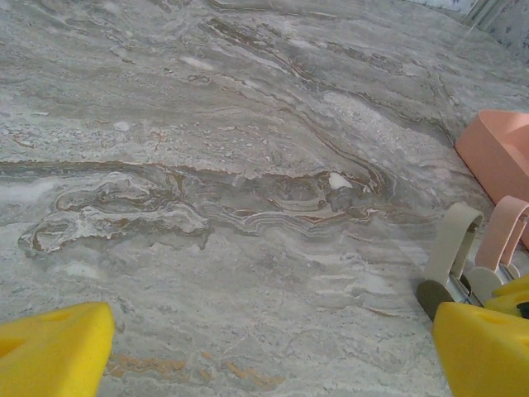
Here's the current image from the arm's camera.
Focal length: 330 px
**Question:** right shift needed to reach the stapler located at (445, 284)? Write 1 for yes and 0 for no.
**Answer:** 1

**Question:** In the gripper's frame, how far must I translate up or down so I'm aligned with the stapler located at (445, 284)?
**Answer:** Down by 0.076 m.

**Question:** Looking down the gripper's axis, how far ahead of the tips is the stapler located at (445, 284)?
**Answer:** 0.106 m.

